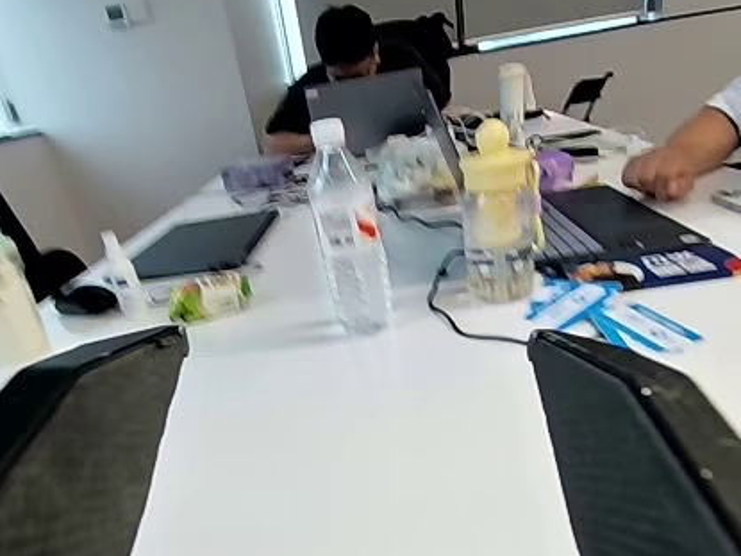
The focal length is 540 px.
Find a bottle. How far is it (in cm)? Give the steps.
Location: (343, 208)
Edge pixels: (324, 119), (371, 330)
Span in the image = √((371 − 324)² + (330 − 119)²) = 216 px
Physical span ≈ 22.9 cm
Distance = focal length × physical span / span in the image = 540 × 22.9 / 216 = 57.2 cm
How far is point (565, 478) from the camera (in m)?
0.089
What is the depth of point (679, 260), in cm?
68.3
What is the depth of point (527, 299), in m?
0.636
